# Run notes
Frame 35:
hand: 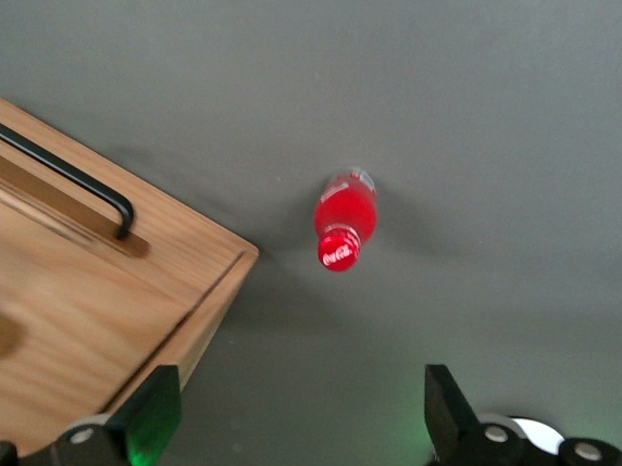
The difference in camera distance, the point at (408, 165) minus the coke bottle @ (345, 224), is 13 cm.
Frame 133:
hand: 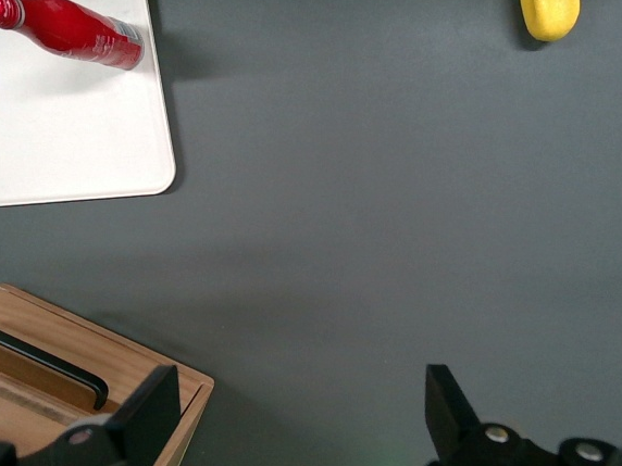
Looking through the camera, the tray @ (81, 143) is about 54 cm away.
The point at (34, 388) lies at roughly 46 cm from the camera.
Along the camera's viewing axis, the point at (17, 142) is 54 cm out.
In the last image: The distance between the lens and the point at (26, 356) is 47 cm.
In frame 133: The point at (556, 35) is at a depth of 42 cm.
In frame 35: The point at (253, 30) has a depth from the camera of 41 cm.
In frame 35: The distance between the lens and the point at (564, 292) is 46 cm.
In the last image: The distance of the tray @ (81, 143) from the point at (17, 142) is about 9 cm.
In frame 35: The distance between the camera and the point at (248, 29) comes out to 41 cm.
